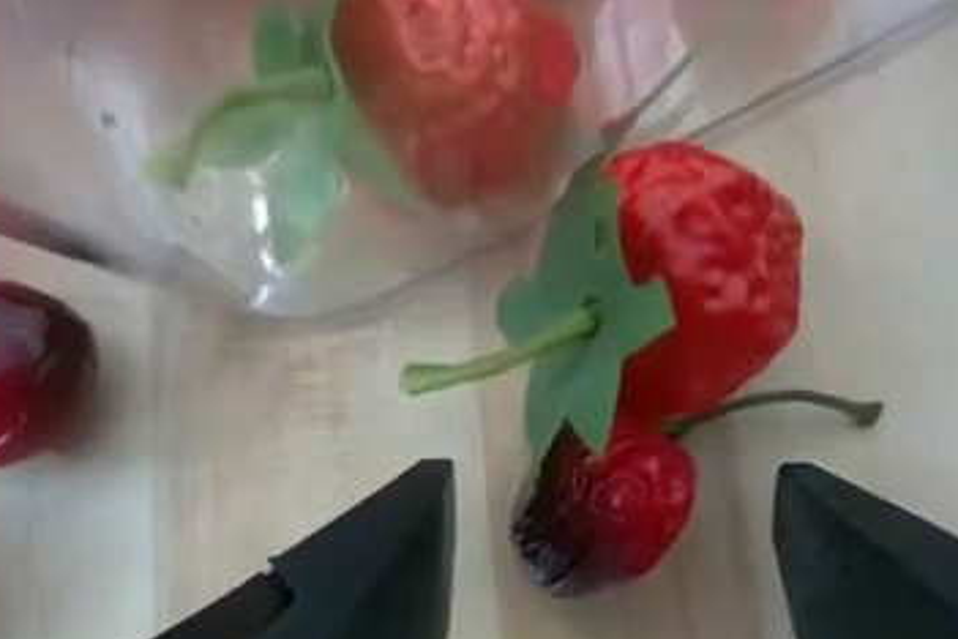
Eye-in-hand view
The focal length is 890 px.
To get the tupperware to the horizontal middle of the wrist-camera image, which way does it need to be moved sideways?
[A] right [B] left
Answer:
[A]
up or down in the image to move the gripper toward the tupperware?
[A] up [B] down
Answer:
[A]
